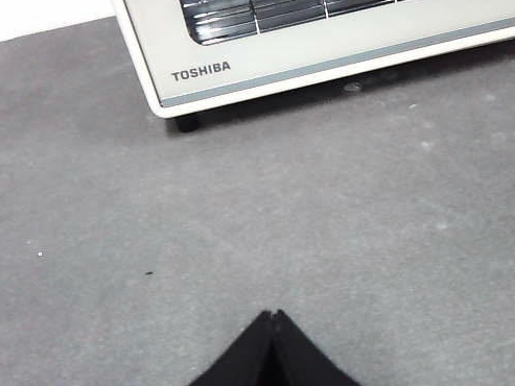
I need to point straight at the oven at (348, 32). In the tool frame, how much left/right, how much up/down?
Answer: It's 2.1 in right and 3.3 in up.
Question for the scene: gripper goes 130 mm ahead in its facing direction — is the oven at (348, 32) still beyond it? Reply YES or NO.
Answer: YES
